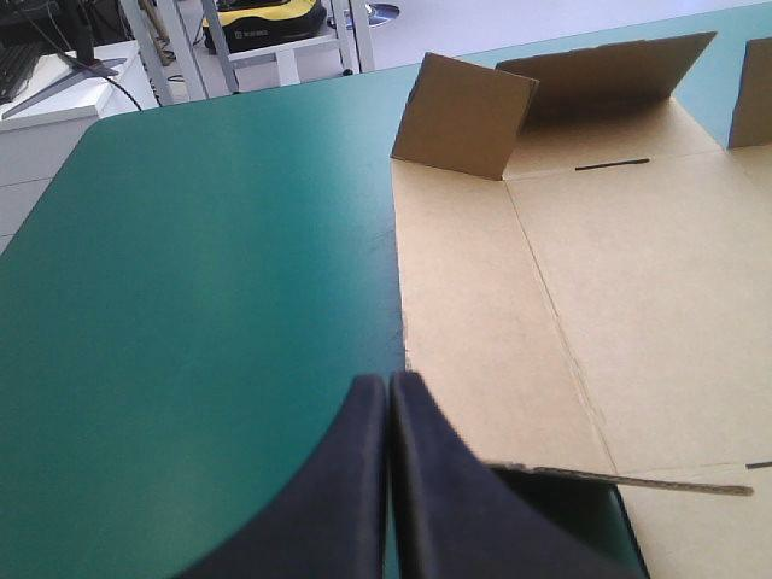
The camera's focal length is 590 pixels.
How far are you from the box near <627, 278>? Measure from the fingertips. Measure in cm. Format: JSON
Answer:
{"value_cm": 30.7}
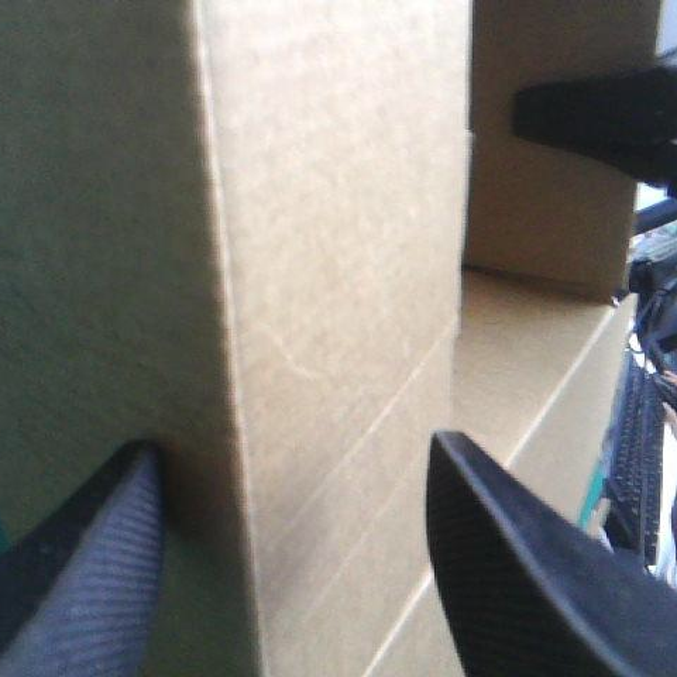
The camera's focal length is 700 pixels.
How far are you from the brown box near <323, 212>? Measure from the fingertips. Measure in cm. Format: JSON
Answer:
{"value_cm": 4.7}
